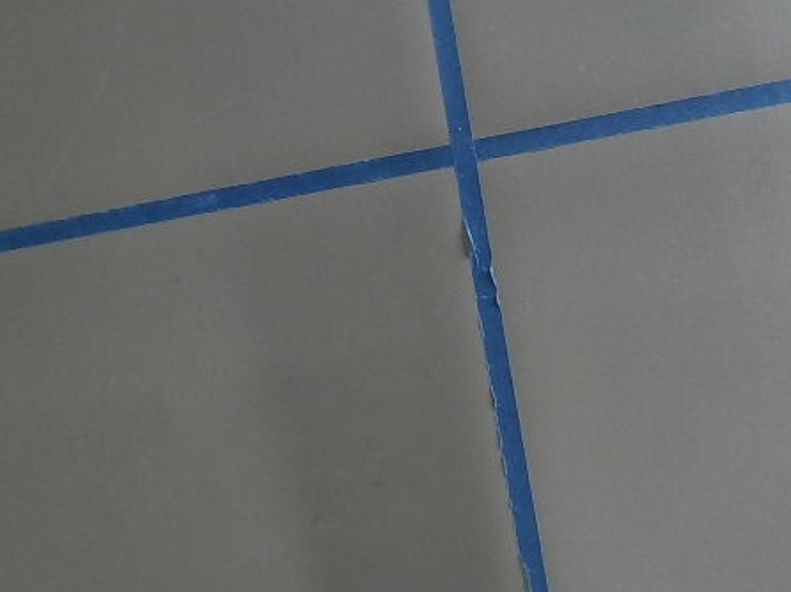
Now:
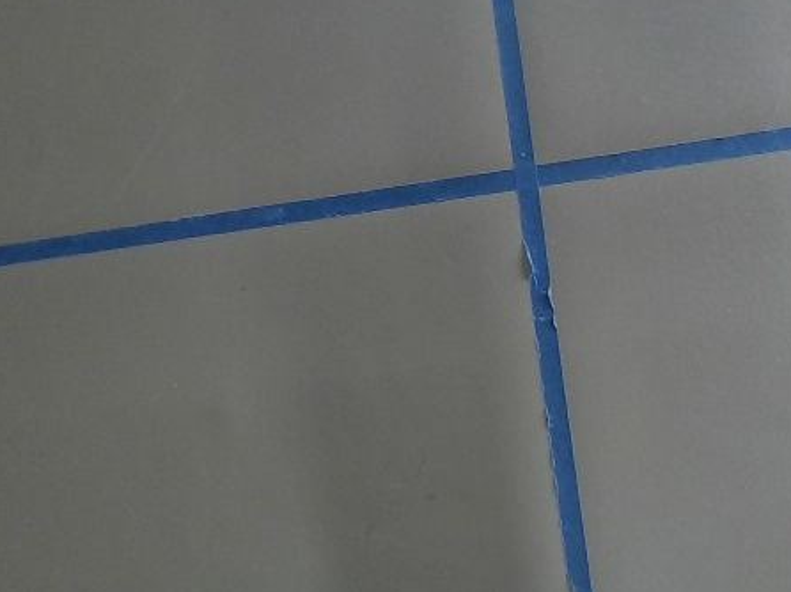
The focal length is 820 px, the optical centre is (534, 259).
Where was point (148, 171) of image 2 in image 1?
[75, 161]
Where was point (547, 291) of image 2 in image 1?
[488, 269]
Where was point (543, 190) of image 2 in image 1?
[482, 165]
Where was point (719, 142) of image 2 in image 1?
[659, 109]
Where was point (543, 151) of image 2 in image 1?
[480, 125]
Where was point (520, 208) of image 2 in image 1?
[458, 184]
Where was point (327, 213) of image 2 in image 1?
[260, 197]
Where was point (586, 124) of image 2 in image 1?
[522, 95]
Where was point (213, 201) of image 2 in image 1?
[143, 189]
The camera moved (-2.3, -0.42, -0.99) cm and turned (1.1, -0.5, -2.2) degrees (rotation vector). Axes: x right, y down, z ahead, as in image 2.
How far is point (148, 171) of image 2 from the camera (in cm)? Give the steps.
Same point in image 1: (75, 161)
Lens distortion: small
Corrected for the turn = (75, 161) rotated by (-1.1, 0.5, 2.2) degrees = (89, 160)
Disparity in x = 89 − 148 = -59 px
Pixels from centre = 89 − 534 = -445 px
Depth = (focal length × move right − pixels from centre × move ahead) ÷ disparity = (820 × (-2.3) − (-445) × (-0.99)) ÷ (-59) = (-1886 − 440.55) ÷ (-59) = -2326.55 ÷ (-59) = 39.4 cm
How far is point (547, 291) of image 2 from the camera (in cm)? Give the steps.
Same point in image 1: (488, 269)
Lens distortion: small
Corrected for the turn = (488, 269) rotated by (-1.1, 0.5, 2.2) degrees = (495, 283)
Disparity in x = 495 − 547 = -52 px
Pixels from centre = 495 − 534 = -39 px
Depth = (focal length × move right − pixels from centre × move ahead) ÷ disparity = (820 × (-2.3) − (-39) × (-0.99)) ÷ (-52) = (-1886 − 38.61) ÷ (-52) = -1924.61 ÷ (-52) = 37.0 cm
